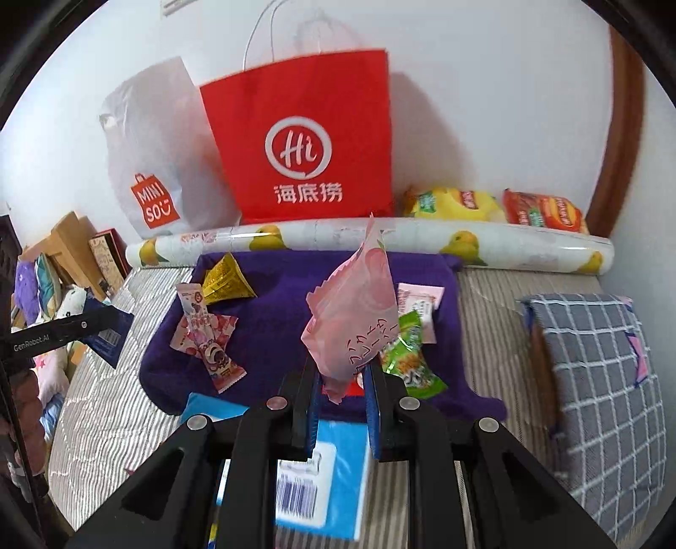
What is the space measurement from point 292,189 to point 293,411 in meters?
0.309

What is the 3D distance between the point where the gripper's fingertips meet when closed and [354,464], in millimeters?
81

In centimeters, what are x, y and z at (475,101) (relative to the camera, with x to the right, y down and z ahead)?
(20.5, -29.1, 29.0)

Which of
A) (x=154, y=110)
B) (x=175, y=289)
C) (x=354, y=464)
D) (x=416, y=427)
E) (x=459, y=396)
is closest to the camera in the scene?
(x=416, y=427)

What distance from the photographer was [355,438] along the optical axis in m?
0.155

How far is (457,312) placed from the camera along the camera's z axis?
252 mm

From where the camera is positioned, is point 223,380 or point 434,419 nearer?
point 434,419

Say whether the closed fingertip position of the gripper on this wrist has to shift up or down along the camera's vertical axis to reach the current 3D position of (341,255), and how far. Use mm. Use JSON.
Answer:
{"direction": "up", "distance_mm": 77}

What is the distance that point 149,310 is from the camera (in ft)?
1.100

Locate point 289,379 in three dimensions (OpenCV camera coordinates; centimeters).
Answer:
(-2.0, 3.5, 9.3)

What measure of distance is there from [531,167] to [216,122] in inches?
20.15

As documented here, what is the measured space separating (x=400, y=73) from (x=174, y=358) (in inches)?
19.24

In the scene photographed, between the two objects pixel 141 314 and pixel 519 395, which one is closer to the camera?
pixel 519 395

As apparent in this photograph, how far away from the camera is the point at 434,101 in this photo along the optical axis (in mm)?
306

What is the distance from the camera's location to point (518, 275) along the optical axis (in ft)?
1.035

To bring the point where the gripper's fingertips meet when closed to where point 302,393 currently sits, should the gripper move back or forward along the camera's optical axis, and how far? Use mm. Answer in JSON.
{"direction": "back", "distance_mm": 45}

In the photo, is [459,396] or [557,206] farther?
[557,206]

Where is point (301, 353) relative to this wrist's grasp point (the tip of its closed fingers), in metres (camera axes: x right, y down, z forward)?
(-0.046, 0.033, 0.139)

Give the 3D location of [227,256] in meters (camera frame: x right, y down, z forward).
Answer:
(-0.136, -0.037, 0.284)

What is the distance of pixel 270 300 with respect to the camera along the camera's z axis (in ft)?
1.052

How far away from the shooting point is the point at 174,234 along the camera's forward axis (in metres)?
0.361

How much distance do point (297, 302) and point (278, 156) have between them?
0.186 m

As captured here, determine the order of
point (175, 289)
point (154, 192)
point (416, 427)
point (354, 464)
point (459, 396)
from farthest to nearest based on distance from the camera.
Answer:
point (175, 289), point (154, 192), point (459, 396), point (354, 464), point (416, 427)

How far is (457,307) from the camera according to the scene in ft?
0.836

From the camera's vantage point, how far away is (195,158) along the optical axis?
0.981 feet

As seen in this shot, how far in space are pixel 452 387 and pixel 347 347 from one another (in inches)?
6.16

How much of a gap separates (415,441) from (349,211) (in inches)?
12.33
